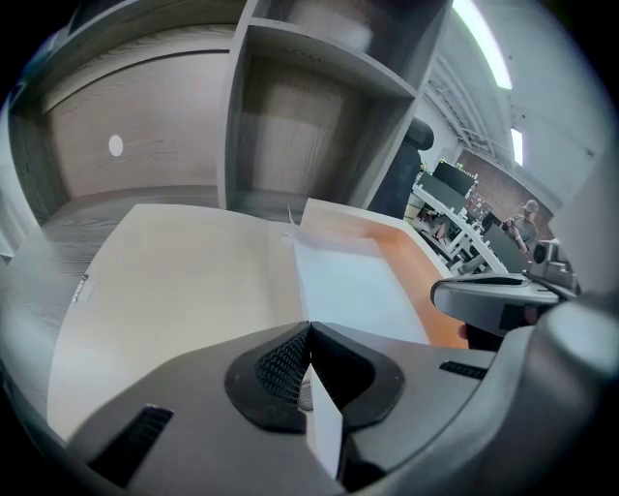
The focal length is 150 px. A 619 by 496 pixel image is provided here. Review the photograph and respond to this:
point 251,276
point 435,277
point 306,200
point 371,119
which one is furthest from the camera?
point 306,200

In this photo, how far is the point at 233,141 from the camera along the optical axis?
19.3 centimetres

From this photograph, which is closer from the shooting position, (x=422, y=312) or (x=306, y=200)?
(x=422, y=312)

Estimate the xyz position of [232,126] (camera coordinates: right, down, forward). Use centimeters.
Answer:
(-10.7, -17.5, 16.0)

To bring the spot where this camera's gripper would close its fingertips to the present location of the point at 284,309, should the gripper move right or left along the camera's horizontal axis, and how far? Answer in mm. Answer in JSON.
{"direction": "left", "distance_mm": 33}

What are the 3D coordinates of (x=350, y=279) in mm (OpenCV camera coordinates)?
(63, 45, 206)

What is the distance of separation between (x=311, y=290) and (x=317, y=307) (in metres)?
0.023

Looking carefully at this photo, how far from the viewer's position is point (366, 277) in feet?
0.711

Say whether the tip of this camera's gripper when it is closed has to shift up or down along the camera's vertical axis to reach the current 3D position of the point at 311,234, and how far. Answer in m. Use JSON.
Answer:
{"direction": "up", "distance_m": 0.077}

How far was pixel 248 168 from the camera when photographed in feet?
0.935

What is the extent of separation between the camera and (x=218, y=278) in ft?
0.477

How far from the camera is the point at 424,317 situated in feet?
0.601

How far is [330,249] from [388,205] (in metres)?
0.632

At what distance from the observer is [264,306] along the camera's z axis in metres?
0.147

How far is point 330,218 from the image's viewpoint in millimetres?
244

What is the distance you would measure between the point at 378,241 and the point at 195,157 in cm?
42.5

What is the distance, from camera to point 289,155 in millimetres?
288

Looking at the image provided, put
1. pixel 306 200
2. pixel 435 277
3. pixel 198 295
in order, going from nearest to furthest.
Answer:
1. pixel 198 295
2. pixel 435 277
3. pixel 306 200

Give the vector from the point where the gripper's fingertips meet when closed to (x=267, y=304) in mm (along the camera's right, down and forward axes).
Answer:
(-51, 7, 39)

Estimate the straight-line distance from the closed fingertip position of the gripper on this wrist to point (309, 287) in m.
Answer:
0.069

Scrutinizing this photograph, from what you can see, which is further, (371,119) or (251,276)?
(371,119)

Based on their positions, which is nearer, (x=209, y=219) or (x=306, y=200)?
(x=209, y=219)

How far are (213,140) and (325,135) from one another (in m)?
0.233

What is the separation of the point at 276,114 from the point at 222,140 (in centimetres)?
15.4

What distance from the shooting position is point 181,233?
160 mm

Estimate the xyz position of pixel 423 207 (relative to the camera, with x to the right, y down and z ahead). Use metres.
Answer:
(2.038, -0.716, 2.137)

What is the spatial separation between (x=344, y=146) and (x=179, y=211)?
0.355 m
